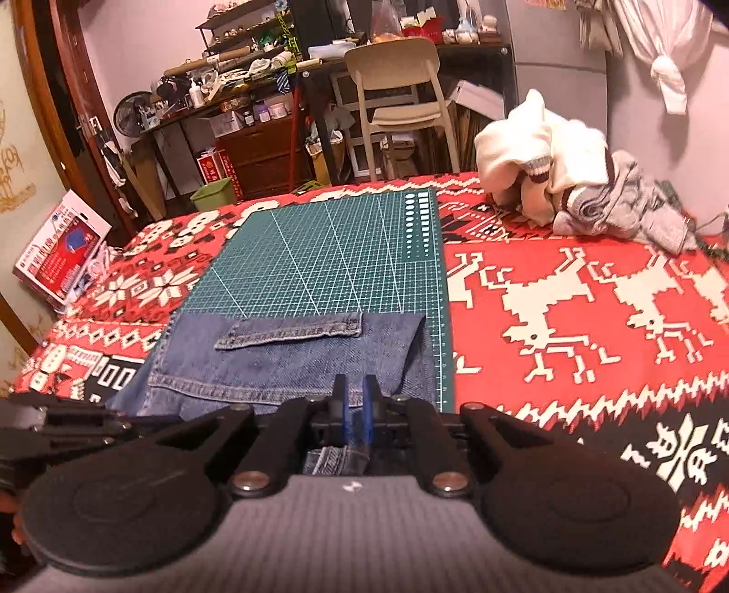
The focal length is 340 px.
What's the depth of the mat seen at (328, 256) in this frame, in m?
approximately 0.386 m
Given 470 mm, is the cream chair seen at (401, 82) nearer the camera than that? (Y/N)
N
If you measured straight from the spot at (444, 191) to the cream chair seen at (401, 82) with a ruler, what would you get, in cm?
approximately 88.3 cm
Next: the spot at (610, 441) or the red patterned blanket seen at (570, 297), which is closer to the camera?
the spot at (610, 441)
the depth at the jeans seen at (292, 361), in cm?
approximately 22.9 cm
